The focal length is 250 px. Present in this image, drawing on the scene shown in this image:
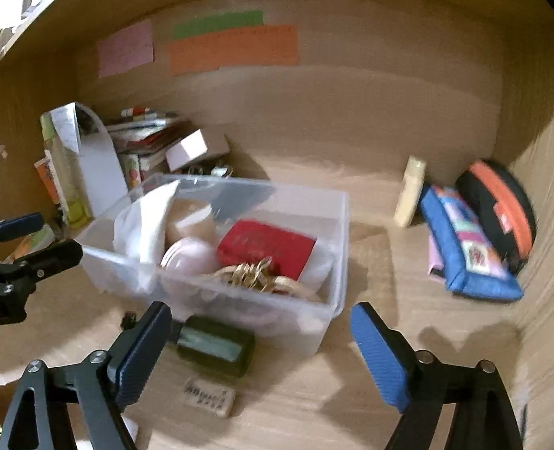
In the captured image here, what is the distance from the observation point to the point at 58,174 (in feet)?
0.93

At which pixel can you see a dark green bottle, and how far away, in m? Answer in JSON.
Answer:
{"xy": [215, 344], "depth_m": 0.161}

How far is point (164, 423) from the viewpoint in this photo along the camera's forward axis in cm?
13.0

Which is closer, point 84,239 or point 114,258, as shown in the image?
point 114,258

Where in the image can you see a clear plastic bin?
[338, 230]

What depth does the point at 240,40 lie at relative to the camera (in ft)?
0.93

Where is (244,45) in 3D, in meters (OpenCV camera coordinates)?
(-0.040, -0.258, 0.287)

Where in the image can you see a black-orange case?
(501, 214)

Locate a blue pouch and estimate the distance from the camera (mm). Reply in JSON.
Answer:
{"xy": [465, 250], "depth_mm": 203}

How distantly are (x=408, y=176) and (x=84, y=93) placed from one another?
622 millimetres

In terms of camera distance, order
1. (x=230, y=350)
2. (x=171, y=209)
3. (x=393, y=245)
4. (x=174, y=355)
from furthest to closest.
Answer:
(x=393, y=245) > (x=171, y=209) > (x=174, y=355) > (x=230, y=350)

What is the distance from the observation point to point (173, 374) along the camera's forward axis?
167 mm

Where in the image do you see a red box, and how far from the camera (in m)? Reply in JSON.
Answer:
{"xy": [263, 246], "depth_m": 0.201}

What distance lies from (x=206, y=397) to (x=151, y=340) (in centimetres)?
10.7

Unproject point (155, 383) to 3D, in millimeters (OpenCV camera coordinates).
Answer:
(-99, 131, 157)

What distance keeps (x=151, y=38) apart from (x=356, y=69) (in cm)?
32.7

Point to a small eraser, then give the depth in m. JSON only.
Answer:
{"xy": [209, 401], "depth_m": 0.143}

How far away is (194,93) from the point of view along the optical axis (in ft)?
1.12

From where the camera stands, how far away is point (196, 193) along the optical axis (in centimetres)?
31.5

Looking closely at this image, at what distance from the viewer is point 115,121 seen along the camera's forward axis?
0.35 meters

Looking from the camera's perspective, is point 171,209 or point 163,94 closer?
point 171,209

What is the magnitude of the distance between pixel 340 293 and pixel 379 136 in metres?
0.26

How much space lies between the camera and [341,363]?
0.18 m
